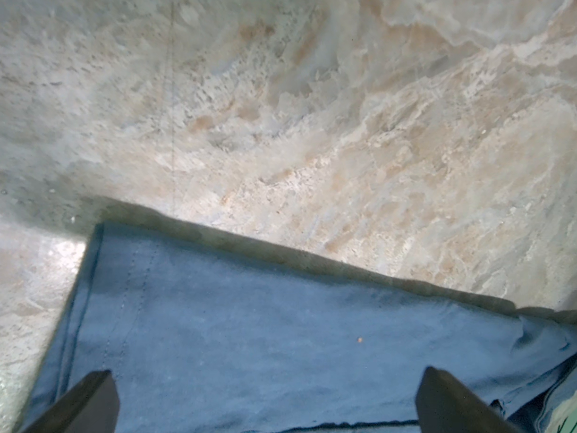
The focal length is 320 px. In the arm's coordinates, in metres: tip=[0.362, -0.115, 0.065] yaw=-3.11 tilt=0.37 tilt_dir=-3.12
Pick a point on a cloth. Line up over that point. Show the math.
Cloth: at (269, 363)
Going straight down, the gripper lands at: (223, 276)
Gap right in the image ≈ 0.023 m
Gap up in the image ≈ -0.066 m
Image right, in the arm's axes = (cos(yaw), sin(yaw)) = (cos(-3.11), sin(-3.11)) = (-1.000, -0.032)
Image up, in the arm's axes = (-sin(yaw), cos(yaw)) = (0.032, -1.000)
Move = gap right × image right + gap up × image up = 0.023 × (-1.000, -0.032) + (-0.066) × (0.032, -1.000) = (-0.025, 0.065) m
New position = tip + move = (0.362, -0.115) + (-0.025, 0.065) = (0.337, -0.050) m
Length of the move = √((-0.025)² + 0.065²) = 0.070 m
Already lined up (within 0.02 m)? 0.070 ≥ 0.02, so no
